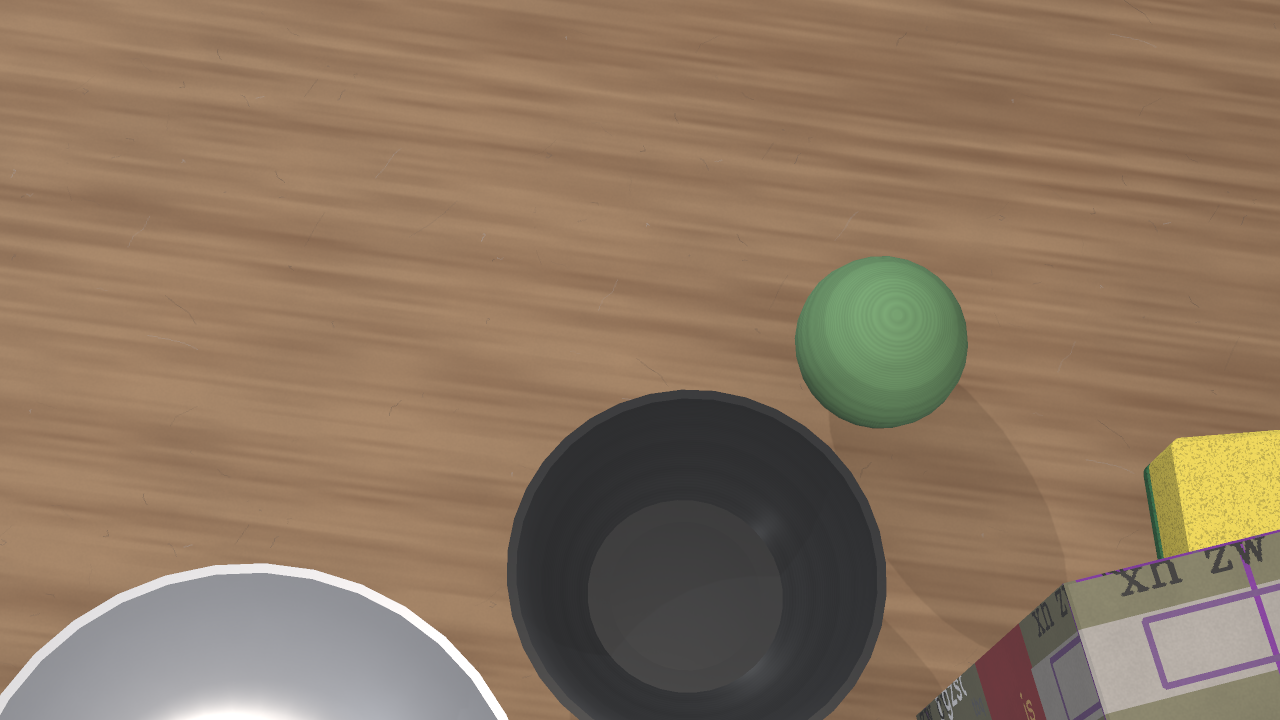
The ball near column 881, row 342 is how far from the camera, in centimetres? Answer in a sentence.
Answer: Looking through the camera, the ball near column 881, row 342 is about 89.0 centimetres away.
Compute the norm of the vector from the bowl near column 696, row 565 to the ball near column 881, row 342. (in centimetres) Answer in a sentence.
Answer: Measured point to point, the bowl near column 696, row 565 and the ball near column 881, row 342 are 9.7 centimetres apart.
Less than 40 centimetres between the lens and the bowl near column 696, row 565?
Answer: No.
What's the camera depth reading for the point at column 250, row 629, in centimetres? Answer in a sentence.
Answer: The z-distance from the camera to the point at column 250, row 629 is 87.6 centimetres.
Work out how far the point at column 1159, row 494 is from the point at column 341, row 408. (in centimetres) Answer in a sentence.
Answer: The actual distance between the point at column 1159, row 494 and the point at column 341, row 408 is close to 27.3 centimetres.
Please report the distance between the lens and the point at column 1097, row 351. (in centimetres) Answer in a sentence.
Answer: By my estimate, the point at column 1097, row 351 is 95.6 centimetres from the camera.
